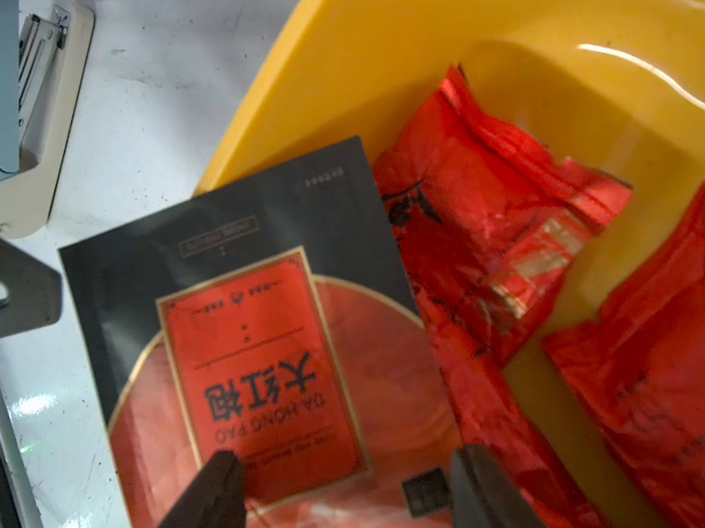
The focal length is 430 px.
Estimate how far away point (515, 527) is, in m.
0.070
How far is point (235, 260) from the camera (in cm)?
10.3
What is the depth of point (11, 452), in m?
0.336
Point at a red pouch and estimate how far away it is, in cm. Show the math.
Position in the image: (494, 212)
Edges: (386, 151), (564, 276)
Apparent span = √((564 − 386)² + (276 − 151)²) = 218 px
Real span ≈ 5.3 cm
Depth = focal length × real span ÷ apparent span = 430 × 5.3 ÷ 218 = 10.5 cm
